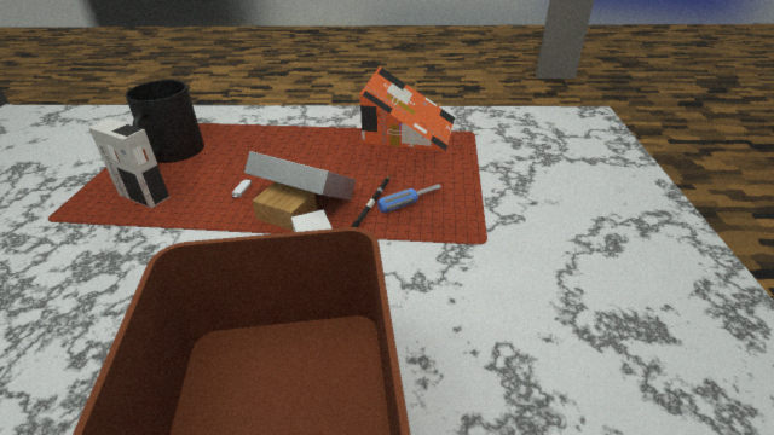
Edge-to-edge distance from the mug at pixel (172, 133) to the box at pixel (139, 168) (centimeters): 3 cm
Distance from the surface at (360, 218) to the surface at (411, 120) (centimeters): 24 cm
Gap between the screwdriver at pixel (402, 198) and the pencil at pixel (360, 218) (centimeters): 1 cm
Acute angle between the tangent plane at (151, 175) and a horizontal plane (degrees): 90°
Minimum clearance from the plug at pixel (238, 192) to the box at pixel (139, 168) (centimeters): 9 cm
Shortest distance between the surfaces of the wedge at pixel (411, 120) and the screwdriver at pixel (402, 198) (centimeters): 12 cm
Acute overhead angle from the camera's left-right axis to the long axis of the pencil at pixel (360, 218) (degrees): 69°
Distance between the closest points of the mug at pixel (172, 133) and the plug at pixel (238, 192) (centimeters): 13 cm
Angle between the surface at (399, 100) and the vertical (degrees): 59°
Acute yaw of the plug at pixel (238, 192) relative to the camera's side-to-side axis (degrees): 77°
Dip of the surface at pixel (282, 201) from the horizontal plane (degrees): 0°
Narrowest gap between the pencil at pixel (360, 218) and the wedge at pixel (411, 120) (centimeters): 9 cm
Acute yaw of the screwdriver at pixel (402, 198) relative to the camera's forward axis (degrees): 61°
